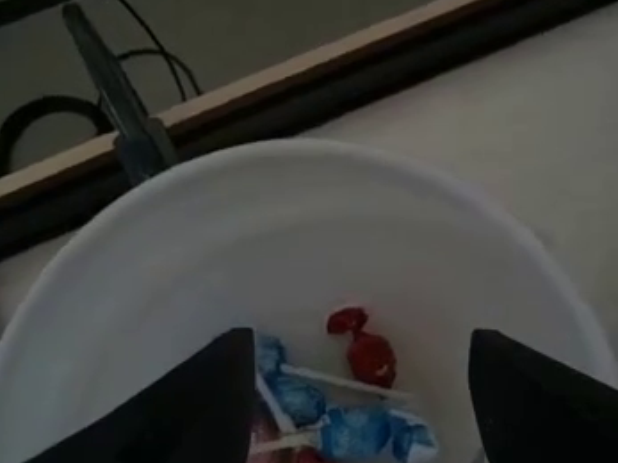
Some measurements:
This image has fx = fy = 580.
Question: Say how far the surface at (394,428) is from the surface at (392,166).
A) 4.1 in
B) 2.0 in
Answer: A

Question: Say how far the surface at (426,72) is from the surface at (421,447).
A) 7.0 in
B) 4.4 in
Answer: A

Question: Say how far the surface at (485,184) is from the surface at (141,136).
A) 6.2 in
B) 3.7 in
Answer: A

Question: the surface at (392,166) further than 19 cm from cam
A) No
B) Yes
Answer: A

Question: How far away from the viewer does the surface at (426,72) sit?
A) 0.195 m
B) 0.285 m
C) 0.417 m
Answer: B

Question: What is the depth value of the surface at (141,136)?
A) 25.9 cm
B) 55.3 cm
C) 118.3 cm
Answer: A

